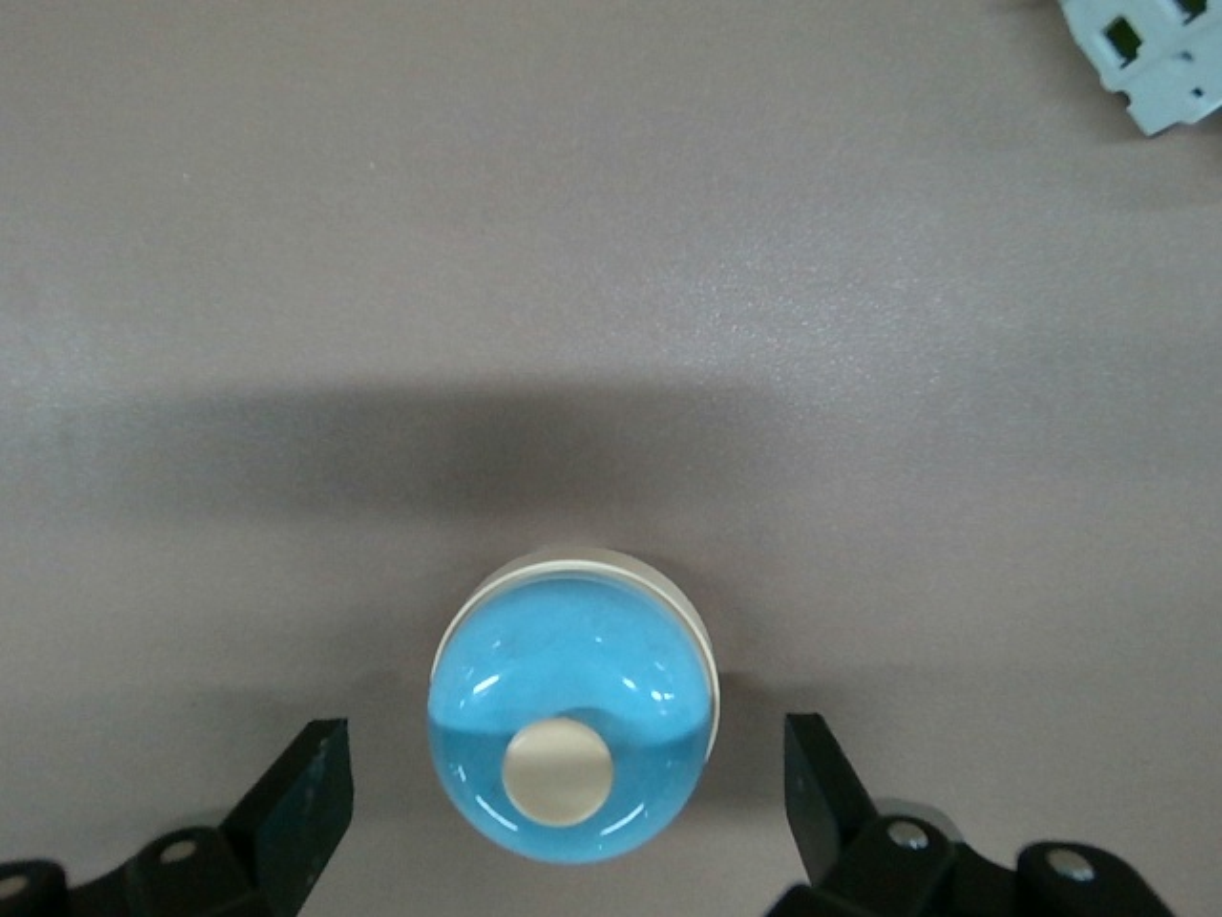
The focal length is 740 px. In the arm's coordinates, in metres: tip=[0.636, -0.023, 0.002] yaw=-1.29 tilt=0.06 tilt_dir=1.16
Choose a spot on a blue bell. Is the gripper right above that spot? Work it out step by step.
Blue bell: at (571, 711)
Going straight down, the gripper lands at: (566, 730)
Error right in the picture ≈ 0.005 m
Error up in the picture ≈ 0.016 m
Picture right, in the arm's axes = (cos(yaw), sin(yaw)) = (cos(-1.29), sin(-1.29)) = (0.277, -0.961)
Picture up, in the arm's axes = (-sin(yaw), cos(yaw)) = (0.961, 0.277)
Move = error right × picture right + error up × picture up = 0.005 × (0.277, -0.961) + 0.016 × (0.961, 0.277) = (0.017, 0.000) m
New position = tip + move = (0.636, -0.023) + (0.017, 0.000) = (0.653, -0.023) m
Distance to move = √(0.017² + 0.000²) = 0.017 m
Lined up (within 0.02 m)? 0.017 < 0.02, so yes
